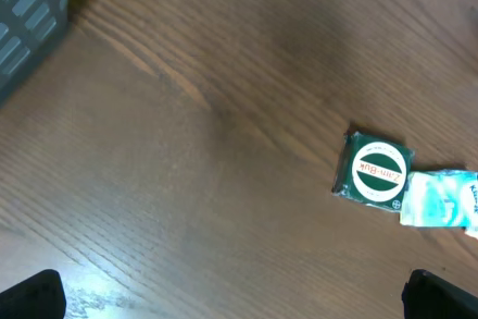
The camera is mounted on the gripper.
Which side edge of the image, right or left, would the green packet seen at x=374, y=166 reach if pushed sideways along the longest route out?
left

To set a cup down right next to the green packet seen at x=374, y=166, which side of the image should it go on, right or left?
right

